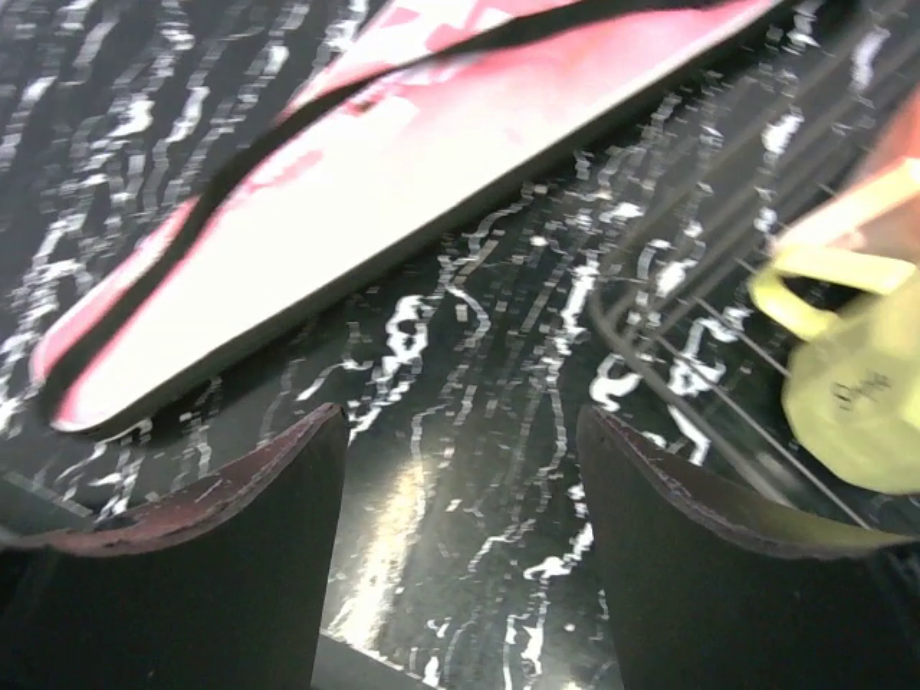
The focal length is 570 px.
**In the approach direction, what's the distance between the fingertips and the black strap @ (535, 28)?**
293 millimeters

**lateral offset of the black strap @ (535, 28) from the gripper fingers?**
right by 46 millimeters

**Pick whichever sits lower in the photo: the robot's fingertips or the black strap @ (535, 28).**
the robot's fingertips

